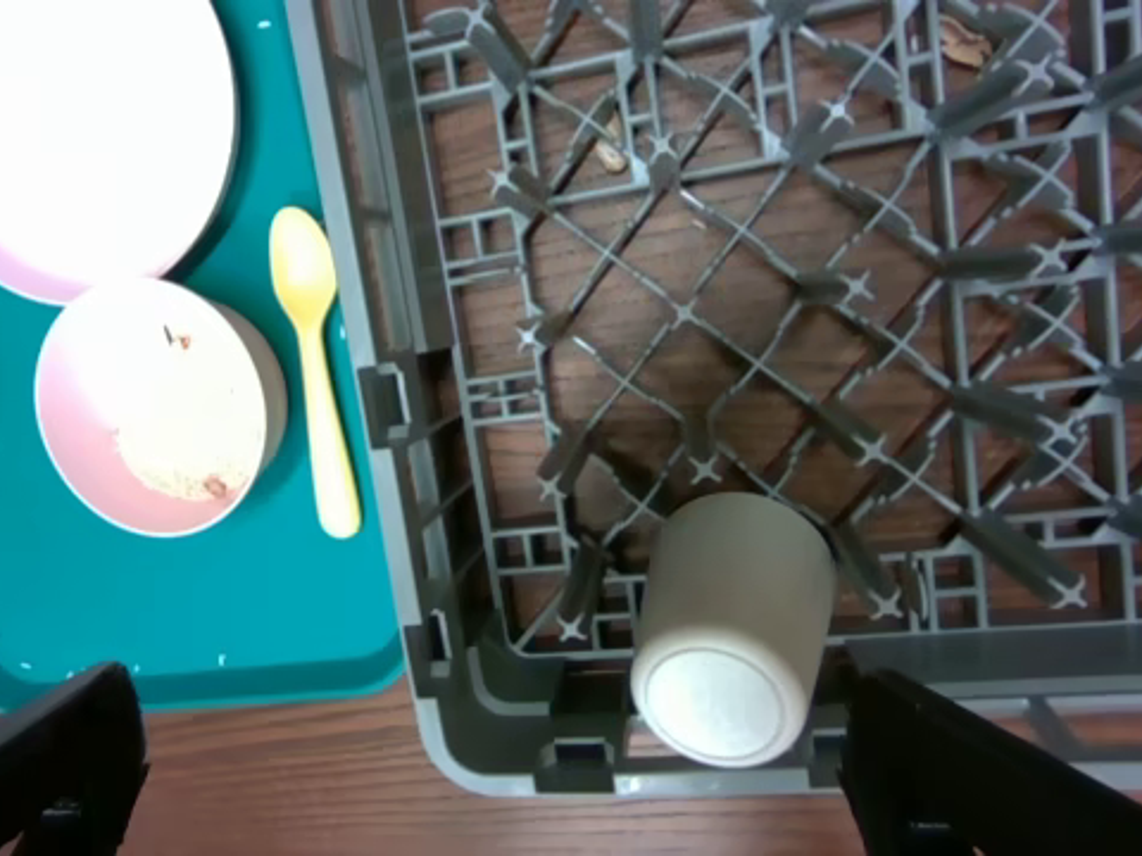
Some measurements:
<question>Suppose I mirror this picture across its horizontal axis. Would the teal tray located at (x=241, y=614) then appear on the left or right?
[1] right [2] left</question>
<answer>2</answer>
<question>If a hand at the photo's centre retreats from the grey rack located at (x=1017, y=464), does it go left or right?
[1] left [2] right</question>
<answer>1</answer>
